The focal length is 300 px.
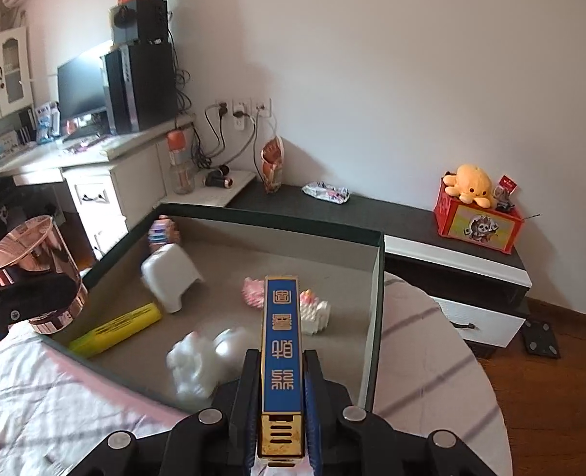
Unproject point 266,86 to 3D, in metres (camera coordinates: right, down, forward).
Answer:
(-0.100, -0.636, 1.131)

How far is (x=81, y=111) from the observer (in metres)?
1.198

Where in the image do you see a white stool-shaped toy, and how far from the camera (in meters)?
(170, 278), 0.268 meters

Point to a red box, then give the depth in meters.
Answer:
[477, 225], 0.954 meters

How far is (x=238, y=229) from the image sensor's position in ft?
1.172

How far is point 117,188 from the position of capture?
906 mm

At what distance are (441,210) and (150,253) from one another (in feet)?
3.482

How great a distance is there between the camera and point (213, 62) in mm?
1114

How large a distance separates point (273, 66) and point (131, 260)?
1.064m

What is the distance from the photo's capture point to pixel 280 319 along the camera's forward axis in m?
0.114

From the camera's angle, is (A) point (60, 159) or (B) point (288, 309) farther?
(A) point (60, 159)

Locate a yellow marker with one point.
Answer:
(116, 329)

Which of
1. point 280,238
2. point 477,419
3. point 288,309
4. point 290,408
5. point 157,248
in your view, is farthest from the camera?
point 280,238

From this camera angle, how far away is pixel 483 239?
38.35 inches

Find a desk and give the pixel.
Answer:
(91,161)

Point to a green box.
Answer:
(373, 340)

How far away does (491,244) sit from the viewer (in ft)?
3.172

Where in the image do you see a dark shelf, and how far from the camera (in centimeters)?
(382, 220), 109.5 centimeters

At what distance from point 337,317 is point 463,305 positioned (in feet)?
2.881

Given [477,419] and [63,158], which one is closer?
[477,419]

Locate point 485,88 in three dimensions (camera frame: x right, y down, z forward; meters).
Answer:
(0.737, -0.611, 0.875)

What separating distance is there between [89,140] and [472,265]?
61.48 inches

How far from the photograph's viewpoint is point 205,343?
0.197m
